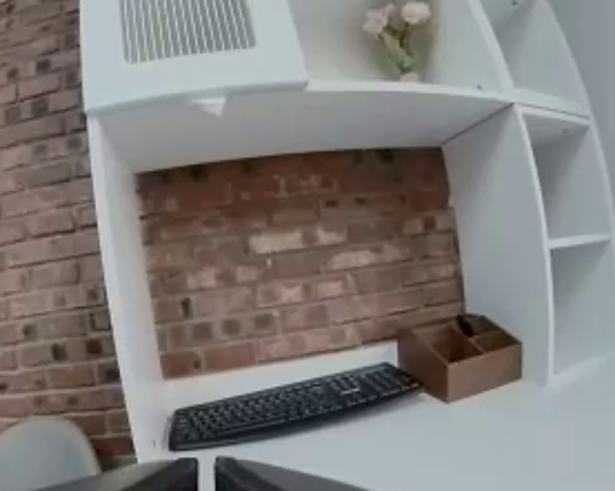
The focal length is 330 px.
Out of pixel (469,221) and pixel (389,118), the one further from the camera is pixel (469,221).
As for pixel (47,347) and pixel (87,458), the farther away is pixel (47,347).
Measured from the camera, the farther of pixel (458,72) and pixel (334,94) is pixel (458,72).
